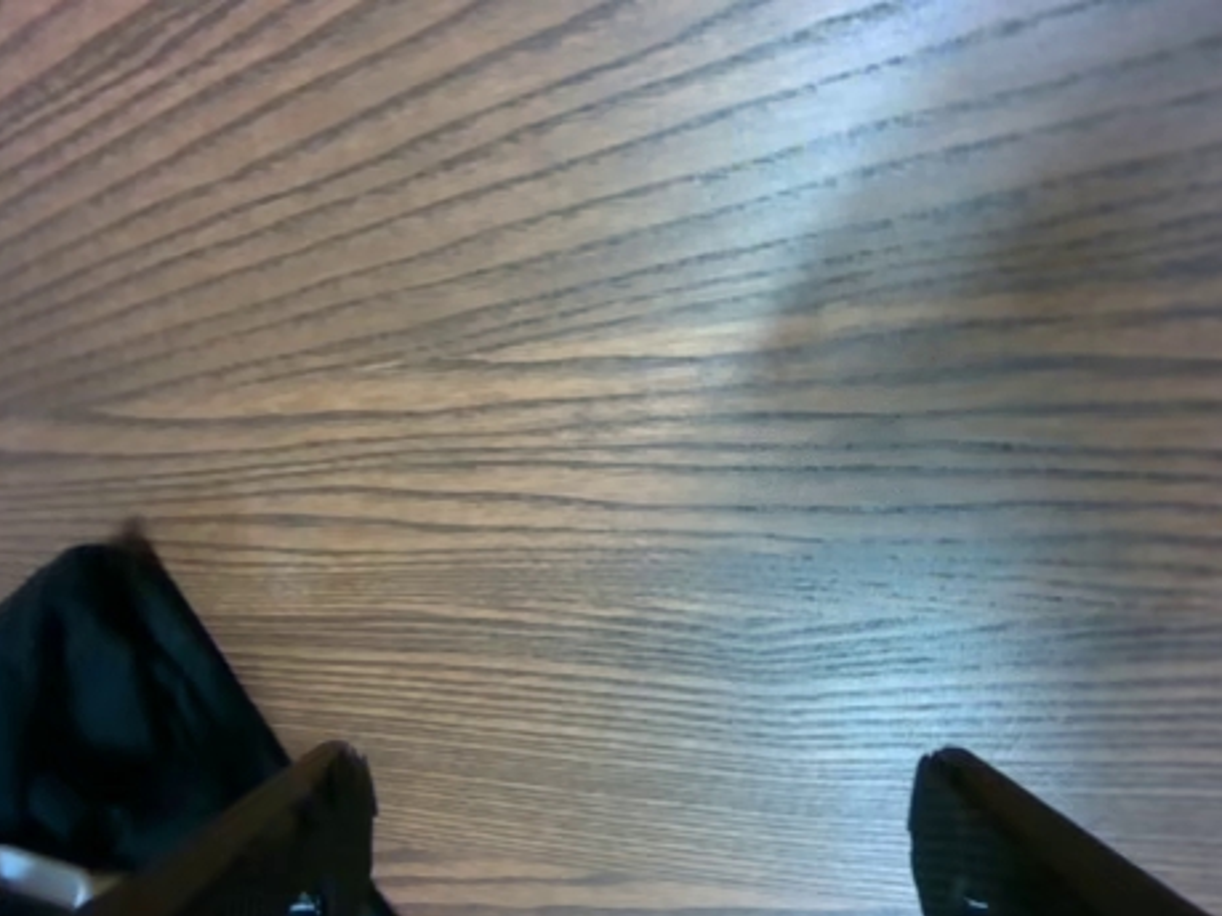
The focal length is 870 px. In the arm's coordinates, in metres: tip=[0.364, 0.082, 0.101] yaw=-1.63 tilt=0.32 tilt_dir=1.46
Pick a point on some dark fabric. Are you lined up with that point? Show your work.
Dark fabric: pixel (70, 741)
Going straight down, the gripper lands at: (799, 444)
Error right in the image ≈ -0.215 m
Error up in the image ≈ -0.117 m
Image right, in the arm's axes = (cos(yaw), sin(yaw)) = (cos(-1.63), sin(-1.63)) = (-0.059, -0.998)
Image up, in the arm's axes = (-sin(yaw), cos(yaw)) = (0.998, -0.059)
Move = error right × image right + error up × image up = -0.215 × (-0.059, -0.998) + (-0.117) × (0.998, -0.059) = (-0.104, 0.221) m
Target = tip + move = (0.364, 0.082) + (-0.104, 0.221) = (0.260, 0.303) m
Distance to move = √((-0.104)² + 0.221²) = 0.244 m
Lined up (within 0.02 m)? 0.244 ≥ 0.02, so no
